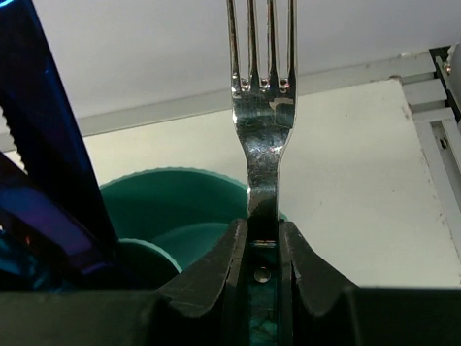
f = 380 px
> Suppose a robot labels objects in order along a horizontal pass, and the silver-headed fork at pixel 262,109 gets an earlier label than the teal caddy at pixel 179,192. Did it start at the right or left?
Right.
> If the silver-headed fork at pixel 262,109 were mistakenly moved to exactly where the teal caddy at pixel 179,192 is, would it shift to the right or left?
Left.
